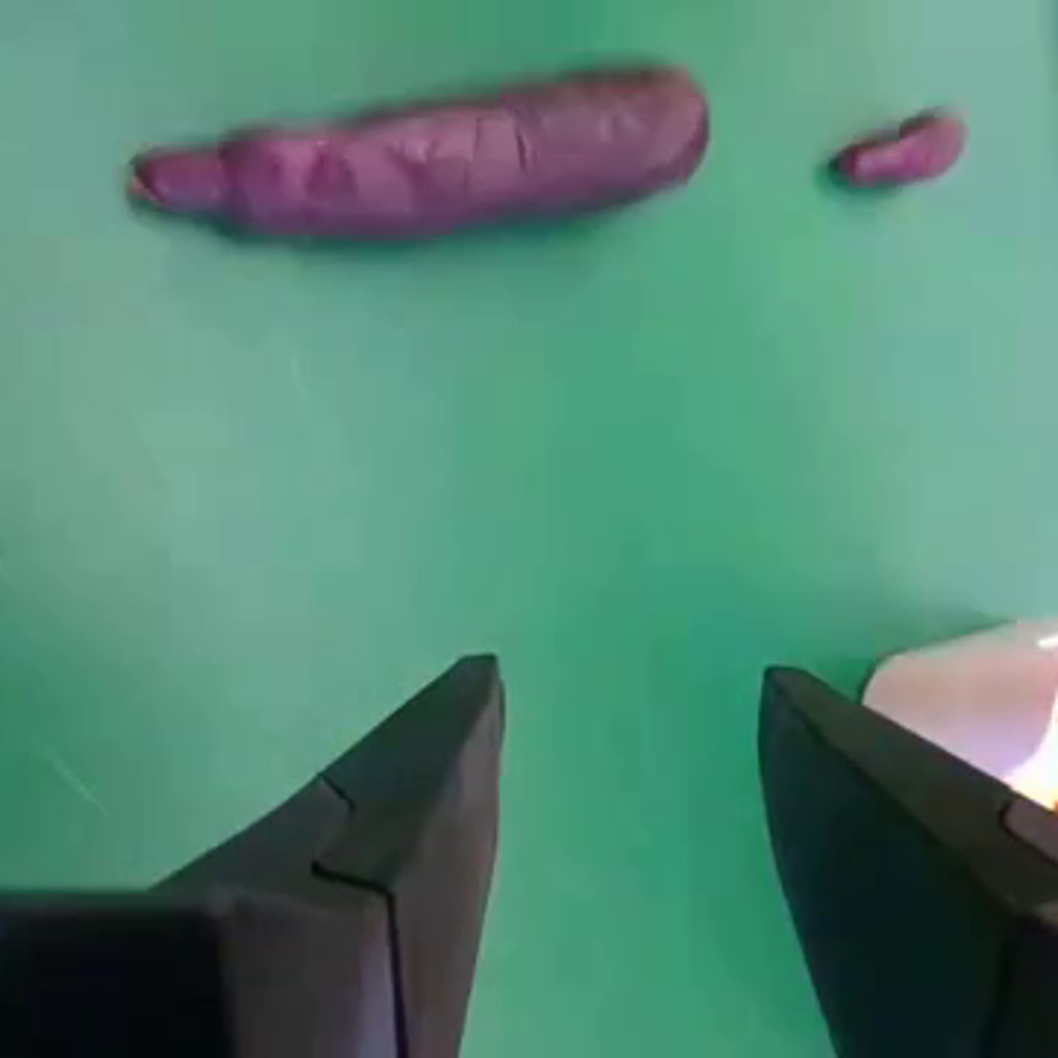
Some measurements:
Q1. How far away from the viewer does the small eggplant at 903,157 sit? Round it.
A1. Depth: 36 cm.

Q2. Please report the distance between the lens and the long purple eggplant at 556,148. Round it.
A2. Maybe 25 cm.

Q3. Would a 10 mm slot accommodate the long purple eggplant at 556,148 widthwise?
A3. No.

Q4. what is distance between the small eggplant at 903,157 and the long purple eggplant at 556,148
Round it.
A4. Just about 17 cm.

